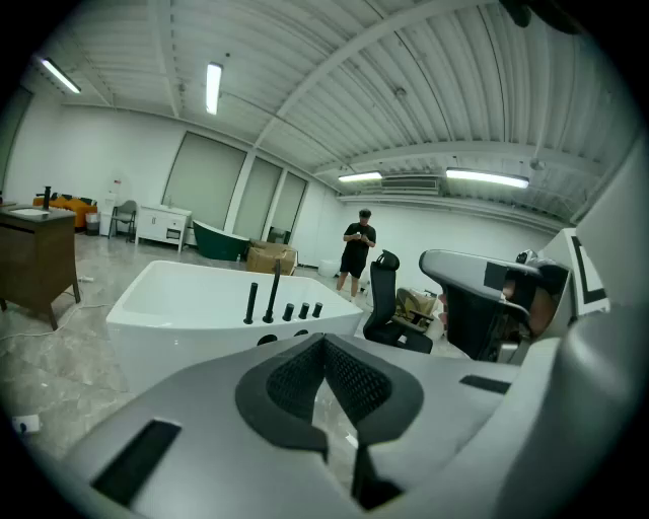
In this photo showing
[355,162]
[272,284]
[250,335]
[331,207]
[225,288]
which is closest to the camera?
[250,335]

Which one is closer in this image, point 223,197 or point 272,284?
point 272,284

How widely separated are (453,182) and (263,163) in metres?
4.50

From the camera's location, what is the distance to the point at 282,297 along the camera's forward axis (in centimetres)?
144.6

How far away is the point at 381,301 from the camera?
1239 millimetres

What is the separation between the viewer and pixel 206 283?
1.01m

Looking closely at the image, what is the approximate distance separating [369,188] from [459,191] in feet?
7.72

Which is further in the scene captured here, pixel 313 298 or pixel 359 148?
pixel 359 148

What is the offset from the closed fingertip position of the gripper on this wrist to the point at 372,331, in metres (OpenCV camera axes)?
(0.402, 0.564, 1.088)

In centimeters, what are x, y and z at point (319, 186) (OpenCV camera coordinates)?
(-14.4, -234.1, 457.7)

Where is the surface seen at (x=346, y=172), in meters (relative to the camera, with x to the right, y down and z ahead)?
(0.587, -2.339, 3.772)

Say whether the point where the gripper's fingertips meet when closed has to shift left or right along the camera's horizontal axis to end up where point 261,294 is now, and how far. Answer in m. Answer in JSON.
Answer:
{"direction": "left", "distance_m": 0.577}

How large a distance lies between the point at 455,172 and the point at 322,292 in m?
2.54

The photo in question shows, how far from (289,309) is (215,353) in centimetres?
42.7

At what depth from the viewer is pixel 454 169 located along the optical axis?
1648 millimetres

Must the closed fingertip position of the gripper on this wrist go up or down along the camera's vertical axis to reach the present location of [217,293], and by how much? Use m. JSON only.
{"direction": "down", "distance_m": 0.217}

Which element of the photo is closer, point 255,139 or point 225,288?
point 225,288

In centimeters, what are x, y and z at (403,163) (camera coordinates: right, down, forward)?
(155.7, -190.4, 254.7)

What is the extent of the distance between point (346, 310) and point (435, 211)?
3485 mm

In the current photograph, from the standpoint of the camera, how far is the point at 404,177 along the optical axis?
2842 mm

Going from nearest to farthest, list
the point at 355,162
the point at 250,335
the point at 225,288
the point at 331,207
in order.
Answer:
the point at 250,335
the point at 225,288
the point at 355,162
the point at 331,207

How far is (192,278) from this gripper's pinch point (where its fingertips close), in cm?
131.6

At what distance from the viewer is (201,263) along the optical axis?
2.50 m

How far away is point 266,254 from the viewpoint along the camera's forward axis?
271.7cm

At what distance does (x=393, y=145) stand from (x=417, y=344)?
2922 millimetres

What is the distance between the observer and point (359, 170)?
3.49 metres

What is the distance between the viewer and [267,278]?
4.445 ft
